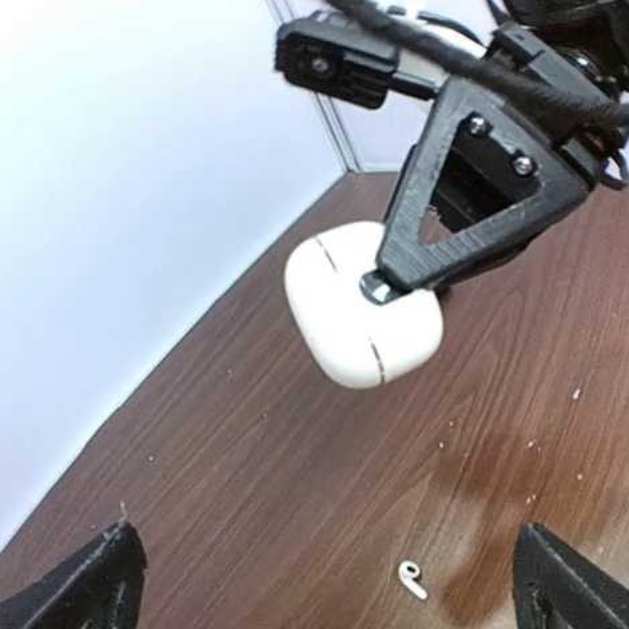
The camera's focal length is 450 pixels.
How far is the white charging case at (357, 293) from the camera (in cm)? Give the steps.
True size ≈ 5.0 cm
Opposite edges: (327, 233), (399, 376)
Size in pixels = √((399 - 327)² + (376 - 233)²) = 160 px
Distance = focal length × true size / size in pixels = 450 × 5.0 / 160 = 14.1 cm
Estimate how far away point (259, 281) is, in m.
0.667
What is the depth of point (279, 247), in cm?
71.6
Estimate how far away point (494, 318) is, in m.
0.435
